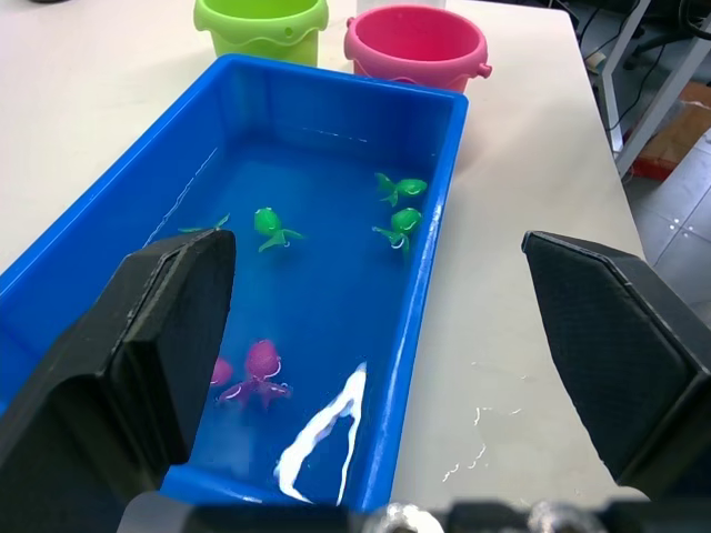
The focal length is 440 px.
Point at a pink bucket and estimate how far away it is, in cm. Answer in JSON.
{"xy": [420, 44], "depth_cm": 40.0}
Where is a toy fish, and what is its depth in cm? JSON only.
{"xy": [268, 222], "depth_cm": 30.1}
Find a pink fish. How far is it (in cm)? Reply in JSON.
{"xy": [262, 365], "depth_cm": 23.4}
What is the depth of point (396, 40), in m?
0.396
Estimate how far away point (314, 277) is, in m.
0.282
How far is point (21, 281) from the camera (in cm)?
20.4
